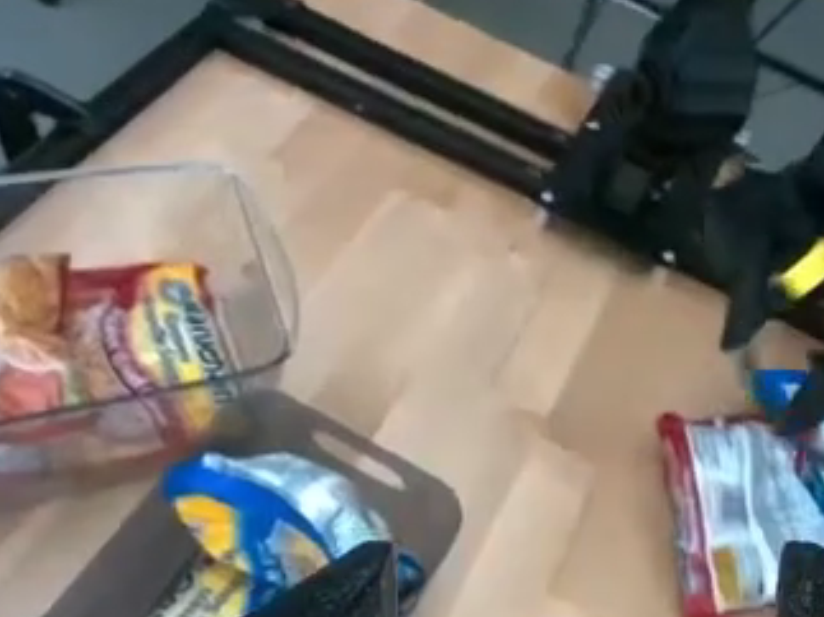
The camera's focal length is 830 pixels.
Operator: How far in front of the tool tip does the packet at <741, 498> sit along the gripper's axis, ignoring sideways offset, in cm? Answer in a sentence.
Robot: Ignoring sideways offset, the packet at <741, 498> is ahead of the fingertips along the approach axis by 39.1 cm.
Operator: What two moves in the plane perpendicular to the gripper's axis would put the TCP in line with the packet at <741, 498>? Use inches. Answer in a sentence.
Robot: Move the gripper 5.5 in to the right and 6.7 in down.
